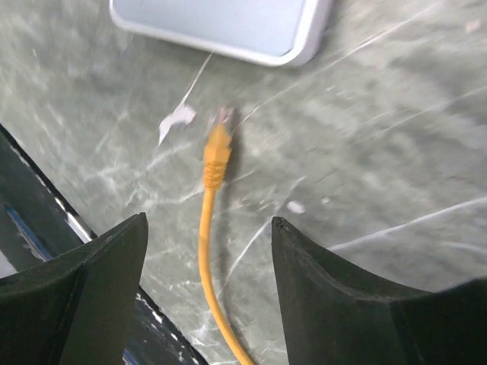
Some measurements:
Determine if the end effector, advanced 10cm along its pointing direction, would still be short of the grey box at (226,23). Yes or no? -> no
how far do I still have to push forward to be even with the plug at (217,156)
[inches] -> ~1.4in
